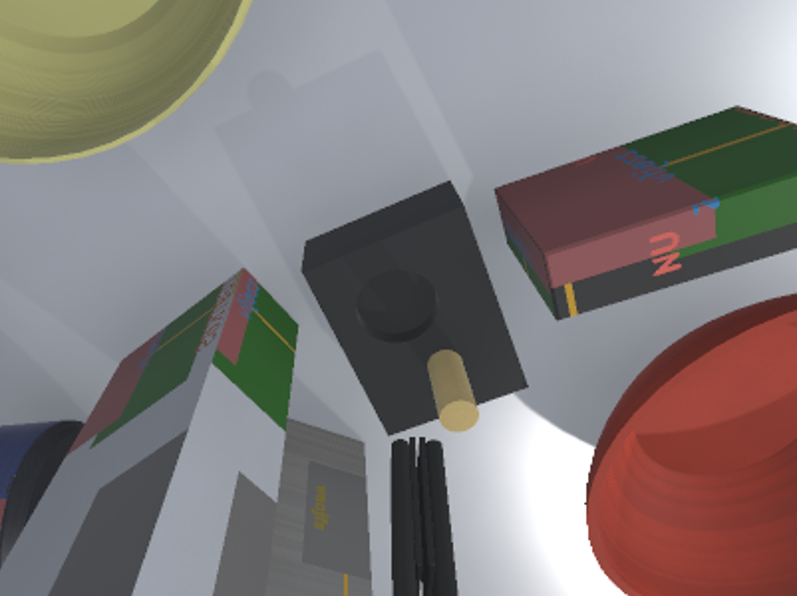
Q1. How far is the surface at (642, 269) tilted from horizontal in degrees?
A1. 0

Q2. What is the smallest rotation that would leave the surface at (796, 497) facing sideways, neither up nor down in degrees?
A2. 41

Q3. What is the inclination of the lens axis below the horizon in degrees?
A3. 63

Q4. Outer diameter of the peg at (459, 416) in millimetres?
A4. 12

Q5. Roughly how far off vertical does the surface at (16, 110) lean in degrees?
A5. 28

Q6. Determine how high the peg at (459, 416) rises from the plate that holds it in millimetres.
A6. 28

